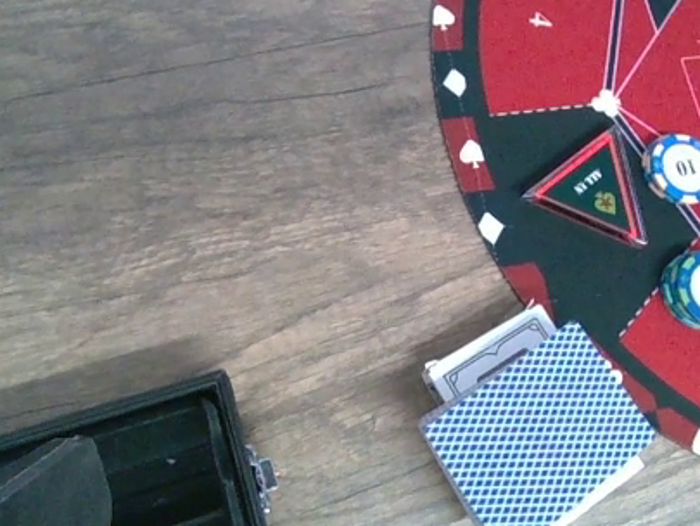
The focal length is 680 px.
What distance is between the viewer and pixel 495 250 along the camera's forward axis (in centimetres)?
34.2

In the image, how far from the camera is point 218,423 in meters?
0.28

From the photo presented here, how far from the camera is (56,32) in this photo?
1.172 feet

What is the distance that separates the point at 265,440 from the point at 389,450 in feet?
0.19

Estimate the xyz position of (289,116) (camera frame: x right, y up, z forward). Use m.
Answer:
(-0.031, 0.076, 0.355)

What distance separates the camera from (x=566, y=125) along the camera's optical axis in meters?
0.36

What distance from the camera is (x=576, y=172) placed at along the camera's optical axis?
0.35 m

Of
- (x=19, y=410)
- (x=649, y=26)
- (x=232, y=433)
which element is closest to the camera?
(x=232, y=433)

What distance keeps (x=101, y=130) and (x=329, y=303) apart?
0.14 meters

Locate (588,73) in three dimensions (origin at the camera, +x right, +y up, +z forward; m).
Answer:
(0.137, 0.108, 0.372)

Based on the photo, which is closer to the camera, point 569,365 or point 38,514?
point 38,514

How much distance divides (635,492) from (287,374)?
0.18 metres

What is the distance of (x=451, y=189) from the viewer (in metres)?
0.35

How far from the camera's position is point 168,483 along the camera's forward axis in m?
0.30

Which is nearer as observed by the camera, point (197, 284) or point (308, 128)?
point (197, 284)

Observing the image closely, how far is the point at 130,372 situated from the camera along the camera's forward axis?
31.8 centimetres

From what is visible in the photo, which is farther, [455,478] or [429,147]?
[429,147]

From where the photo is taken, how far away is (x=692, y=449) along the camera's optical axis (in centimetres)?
32.5

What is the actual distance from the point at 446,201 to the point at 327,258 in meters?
0.07

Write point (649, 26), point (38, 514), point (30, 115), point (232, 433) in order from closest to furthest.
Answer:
point (38, 514)
point (232, 433)
point (30, 115)
point (649, 26)

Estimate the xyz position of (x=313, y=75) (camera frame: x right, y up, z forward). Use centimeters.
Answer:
(-1.9, 10.1, 36.2)

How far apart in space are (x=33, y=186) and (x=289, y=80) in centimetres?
13.5

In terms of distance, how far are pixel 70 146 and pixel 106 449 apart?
0.485 feet
